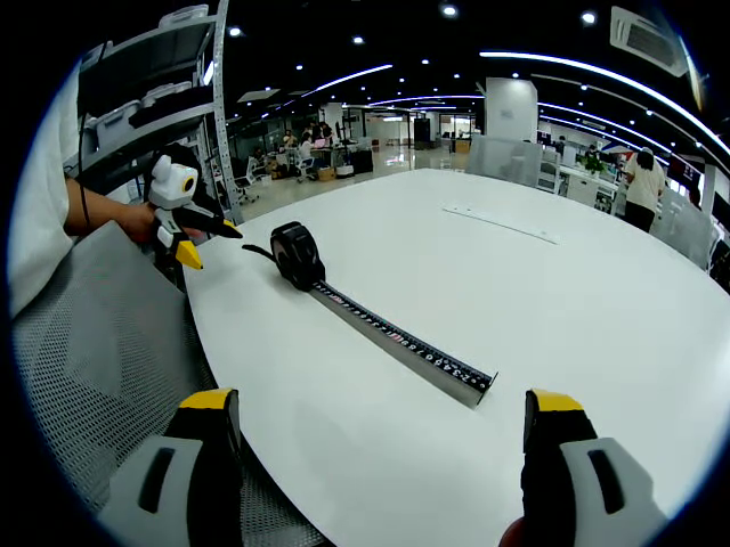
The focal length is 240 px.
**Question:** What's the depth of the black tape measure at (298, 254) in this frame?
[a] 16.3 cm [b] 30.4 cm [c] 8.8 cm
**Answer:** [b] 30.4 cm

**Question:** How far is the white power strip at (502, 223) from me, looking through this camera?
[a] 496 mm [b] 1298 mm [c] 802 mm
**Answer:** [a] 496 mm

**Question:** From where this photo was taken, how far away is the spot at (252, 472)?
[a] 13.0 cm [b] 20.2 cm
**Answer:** [a] 13.0 cm

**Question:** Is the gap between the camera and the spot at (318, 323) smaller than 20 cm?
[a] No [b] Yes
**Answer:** [a] No

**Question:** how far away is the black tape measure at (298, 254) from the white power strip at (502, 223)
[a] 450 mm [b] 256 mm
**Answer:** [a] 450 mm

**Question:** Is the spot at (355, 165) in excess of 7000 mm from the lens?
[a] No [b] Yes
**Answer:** [a] No

